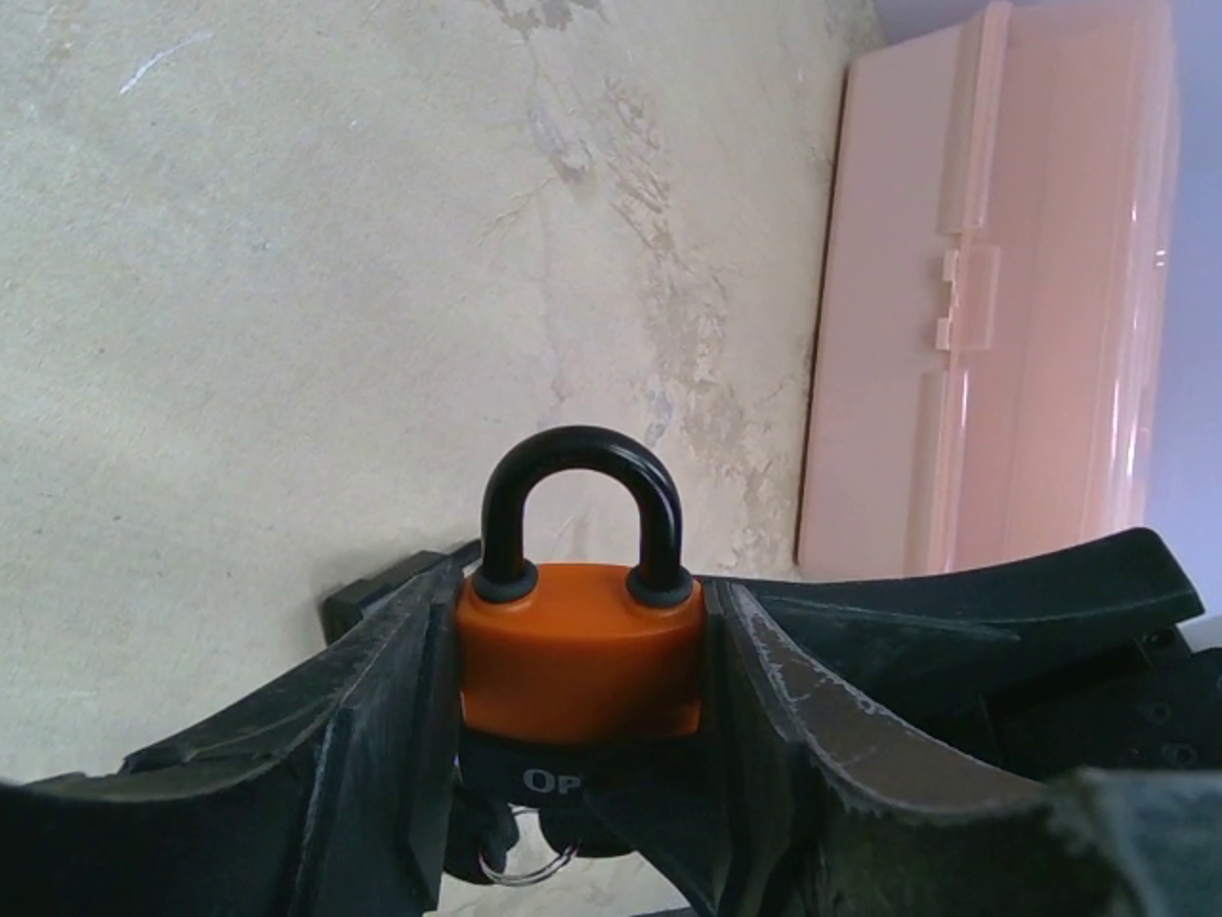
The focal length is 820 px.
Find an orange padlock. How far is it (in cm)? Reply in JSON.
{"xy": [579, 631], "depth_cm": 13.0}
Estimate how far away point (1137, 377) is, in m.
0.515
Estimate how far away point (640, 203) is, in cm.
43.3
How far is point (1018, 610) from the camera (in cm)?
16.9
